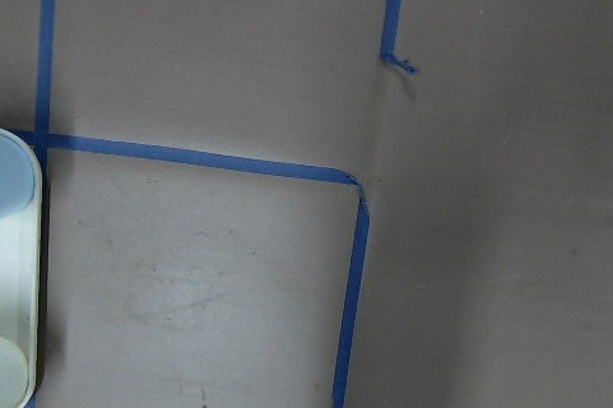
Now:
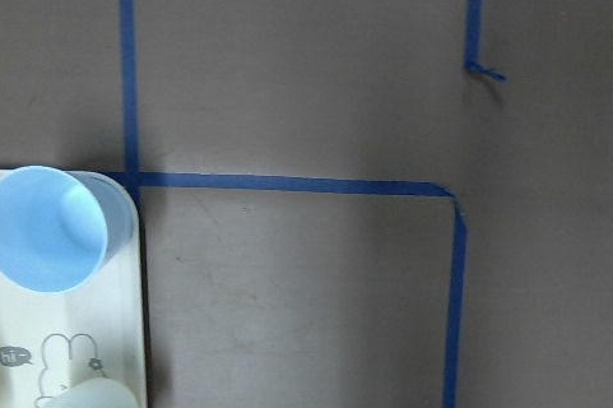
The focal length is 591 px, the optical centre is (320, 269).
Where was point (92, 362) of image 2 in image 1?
out of view
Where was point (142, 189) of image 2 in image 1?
[50, 150]
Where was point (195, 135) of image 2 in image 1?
[106, 101]
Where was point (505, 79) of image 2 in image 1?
[417, 73]
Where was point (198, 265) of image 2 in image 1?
[99, 231]
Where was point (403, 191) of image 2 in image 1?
[308, 176]
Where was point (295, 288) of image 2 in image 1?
[195, 263]
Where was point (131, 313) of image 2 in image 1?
[29, 273]
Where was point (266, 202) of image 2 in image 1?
[172, 174]
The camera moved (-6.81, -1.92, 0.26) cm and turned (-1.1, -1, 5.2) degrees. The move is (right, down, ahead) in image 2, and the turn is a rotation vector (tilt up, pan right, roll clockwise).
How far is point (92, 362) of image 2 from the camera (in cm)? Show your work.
Match in image 1: out of view, so can't triangulate
Depth by eye ≈ 45.4 cm
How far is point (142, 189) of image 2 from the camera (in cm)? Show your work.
Match in image 1: (50, 150)
Lens distortion: small
Corrected for the turn = (50, 150) rotated by (1.1, 1, -5.2) degrees = (51, 164)
Disparity in x = 51 - 142 = -91 px
Pixels from centre = 51 - 320 = -269 px
Depth = (focal length × move right - pixels from centre × move ahead) / disparity = (591 × (-6.81) - (-269) × 0.26) / (-91) = (-4024.71 - (-69.94)) / (-91) = -3954.77 / (-91) = 43.5 cm
